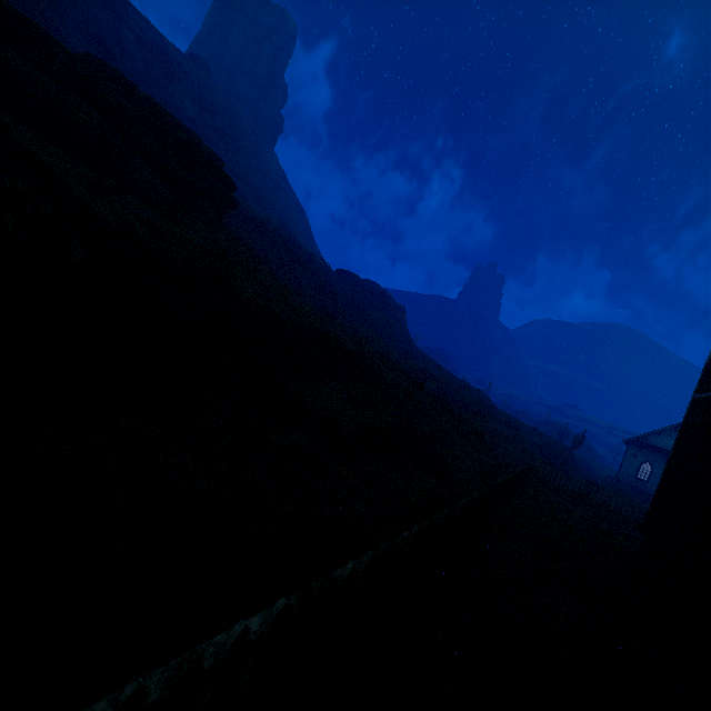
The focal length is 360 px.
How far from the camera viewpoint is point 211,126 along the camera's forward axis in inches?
1730

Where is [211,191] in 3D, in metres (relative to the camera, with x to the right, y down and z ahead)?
(-6.37, -7.26, 15.74)

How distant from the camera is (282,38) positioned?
63844mm

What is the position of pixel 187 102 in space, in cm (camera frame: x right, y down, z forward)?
(-1820, -2733, 3844)

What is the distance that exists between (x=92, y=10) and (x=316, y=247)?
39320 mm

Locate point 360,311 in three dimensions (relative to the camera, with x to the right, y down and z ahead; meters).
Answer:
(0.55, -4.82, 39.06)

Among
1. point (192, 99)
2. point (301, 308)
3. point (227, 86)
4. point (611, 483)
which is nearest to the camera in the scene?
point (301, 308)

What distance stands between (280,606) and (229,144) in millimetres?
56036

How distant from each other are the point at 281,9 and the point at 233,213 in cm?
6241

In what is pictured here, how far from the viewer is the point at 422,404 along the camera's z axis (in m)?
16.5

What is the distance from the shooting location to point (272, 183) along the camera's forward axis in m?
54.8

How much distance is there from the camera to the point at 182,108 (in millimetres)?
37250

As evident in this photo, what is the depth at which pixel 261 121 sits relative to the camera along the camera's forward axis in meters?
63.4

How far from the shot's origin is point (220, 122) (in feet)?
149

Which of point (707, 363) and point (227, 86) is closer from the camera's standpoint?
point (707, 363)

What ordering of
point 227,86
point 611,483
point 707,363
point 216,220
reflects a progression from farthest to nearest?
point 227,86
point 611,483
point 216,220
point 707,363

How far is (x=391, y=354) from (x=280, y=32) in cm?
6915

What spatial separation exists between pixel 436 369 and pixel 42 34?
3680 cm

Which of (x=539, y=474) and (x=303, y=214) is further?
(x=303, y=214)

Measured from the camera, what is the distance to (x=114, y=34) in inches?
1183

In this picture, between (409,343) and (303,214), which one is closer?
(409,343)

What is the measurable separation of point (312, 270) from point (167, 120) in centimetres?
1943

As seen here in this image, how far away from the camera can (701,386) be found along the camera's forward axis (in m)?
10.1
